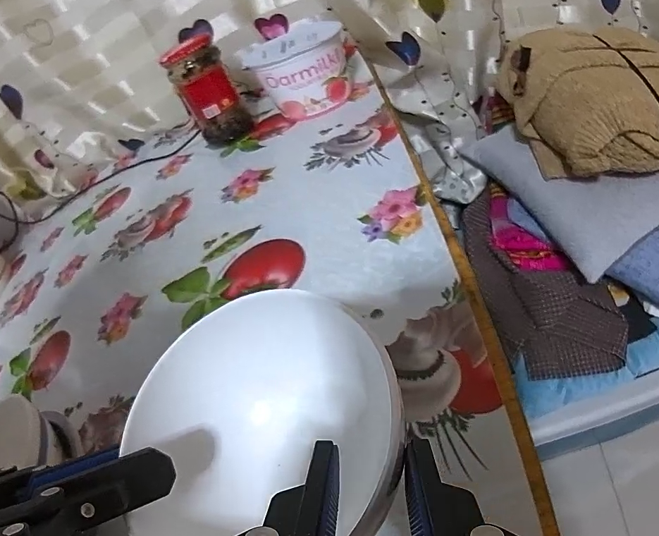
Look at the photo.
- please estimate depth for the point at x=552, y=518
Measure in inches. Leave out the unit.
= 5.3
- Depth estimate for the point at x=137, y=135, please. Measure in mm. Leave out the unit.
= 611
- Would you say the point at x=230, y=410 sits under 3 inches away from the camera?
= No.
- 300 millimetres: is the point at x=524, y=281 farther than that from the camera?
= Yes.
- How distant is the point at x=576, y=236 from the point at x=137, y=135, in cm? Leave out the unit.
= 62.7
